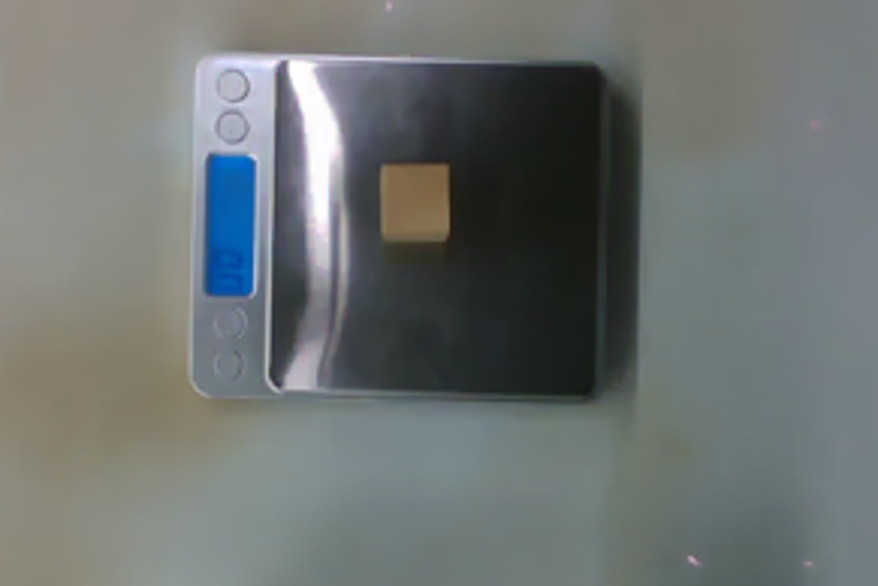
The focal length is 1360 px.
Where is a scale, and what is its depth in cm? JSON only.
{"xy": [396, 173], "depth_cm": 39.1}
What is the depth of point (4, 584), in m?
0.415
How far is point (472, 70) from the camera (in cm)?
40.4
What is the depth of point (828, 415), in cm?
42.0
